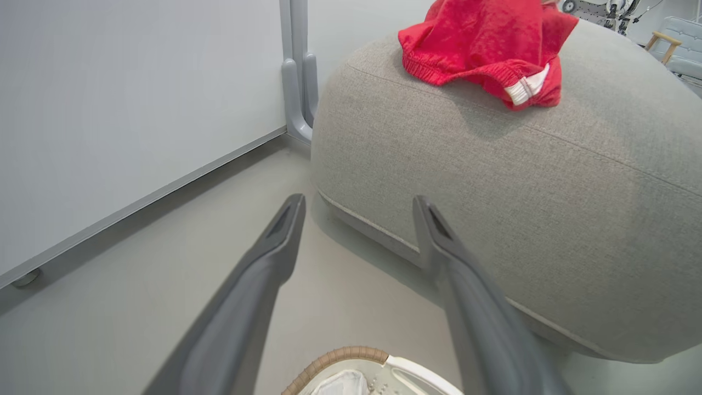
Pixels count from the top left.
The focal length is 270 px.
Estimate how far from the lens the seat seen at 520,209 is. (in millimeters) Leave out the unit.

277

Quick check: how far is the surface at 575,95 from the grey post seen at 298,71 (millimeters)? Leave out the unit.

544

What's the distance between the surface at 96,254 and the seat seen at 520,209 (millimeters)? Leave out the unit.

663

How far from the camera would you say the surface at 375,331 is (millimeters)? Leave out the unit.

410

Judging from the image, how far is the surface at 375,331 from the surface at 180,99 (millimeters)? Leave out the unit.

495

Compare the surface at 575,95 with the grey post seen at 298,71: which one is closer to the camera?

surface at 575,95

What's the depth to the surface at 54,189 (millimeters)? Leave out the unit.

347

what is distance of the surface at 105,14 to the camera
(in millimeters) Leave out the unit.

312

